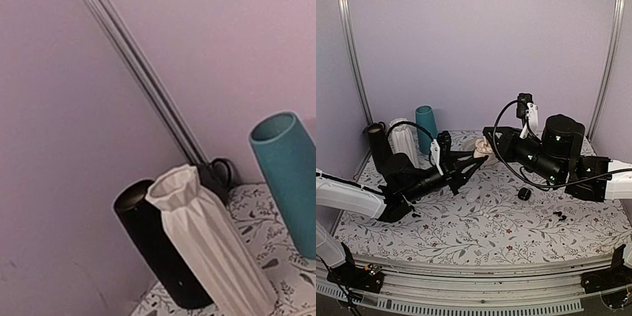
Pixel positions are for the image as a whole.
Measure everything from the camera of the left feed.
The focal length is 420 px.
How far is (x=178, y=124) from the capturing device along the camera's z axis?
0.894 metres

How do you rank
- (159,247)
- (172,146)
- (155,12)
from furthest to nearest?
(172,146), (155,12), (159,247)

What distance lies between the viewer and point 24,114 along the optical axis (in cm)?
71.2

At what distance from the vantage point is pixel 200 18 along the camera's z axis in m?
0.692

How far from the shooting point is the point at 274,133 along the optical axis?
0.551 meters

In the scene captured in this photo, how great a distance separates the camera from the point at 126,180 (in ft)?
2.733

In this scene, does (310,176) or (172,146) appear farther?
(172,146)

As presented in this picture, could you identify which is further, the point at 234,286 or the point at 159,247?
the point at 159,247

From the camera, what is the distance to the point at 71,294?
73.6 centimetres

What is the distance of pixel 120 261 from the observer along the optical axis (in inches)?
31.88

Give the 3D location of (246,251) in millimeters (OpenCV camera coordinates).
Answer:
(114, 120, 519)

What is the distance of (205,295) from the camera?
2.032 feet

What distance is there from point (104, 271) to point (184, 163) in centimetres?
30.2

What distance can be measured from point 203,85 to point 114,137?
202mm

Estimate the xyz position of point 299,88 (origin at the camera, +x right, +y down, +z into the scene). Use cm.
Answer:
(23.1, -11.5, 65.4)

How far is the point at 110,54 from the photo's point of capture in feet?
2.727

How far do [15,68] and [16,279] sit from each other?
1.219 ft

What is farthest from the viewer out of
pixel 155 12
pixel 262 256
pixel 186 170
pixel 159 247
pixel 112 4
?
pixel 112 4

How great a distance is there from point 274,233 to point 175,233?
27.4cm

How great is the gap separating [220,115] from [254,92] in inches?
4.12

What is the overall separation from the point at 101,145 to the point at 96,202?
11.1 centimetres

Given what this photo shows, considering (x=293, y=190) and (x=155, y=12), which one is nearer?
(x=293, y=190)

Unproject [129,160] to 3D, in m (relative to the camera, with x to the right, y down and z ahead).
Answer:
(-0.058, 0.006, 0.842)
